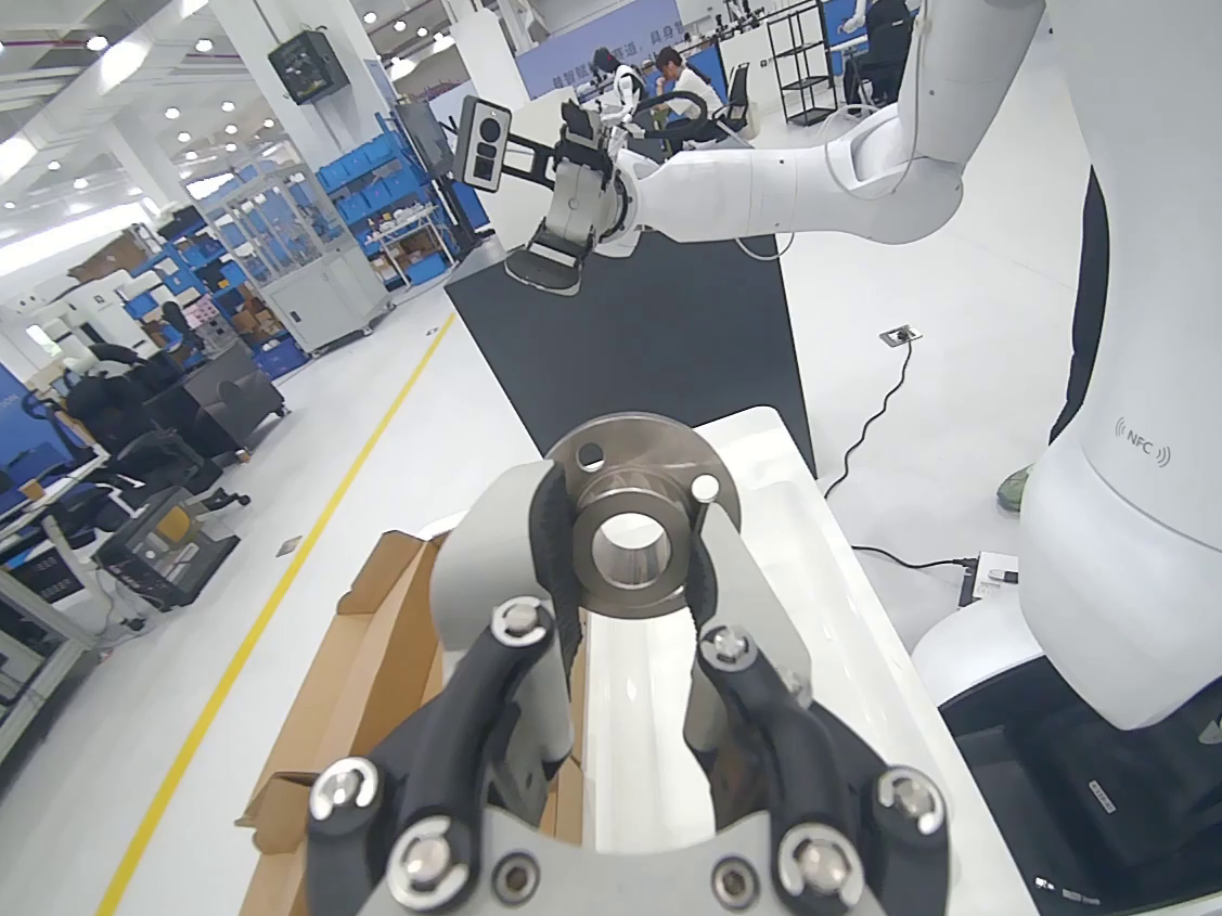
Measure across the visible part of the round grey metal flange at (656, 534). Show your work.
True size ≈ 5.2 cm
Edges: (629, 413), (673, 610)
Size in the image = √((673 − 629)² + (610 − 413)²) = 202 px
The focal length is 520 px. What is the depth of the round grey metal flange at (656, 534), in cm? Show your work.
Distance from the camera = focal length × true size / size in the image = 520 × 5.2 / 202 = 13.4 cm
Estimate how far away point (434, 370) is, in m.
3.664
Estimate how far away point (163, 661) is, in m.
2.189
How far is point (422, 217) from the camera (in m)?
5.265
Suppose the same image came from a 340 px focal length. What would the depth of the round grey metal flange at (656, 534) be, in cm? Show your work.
Distance from the camera = focal length × true size / size in the image = 340 × 5.2 / 202 = 8.8 cm
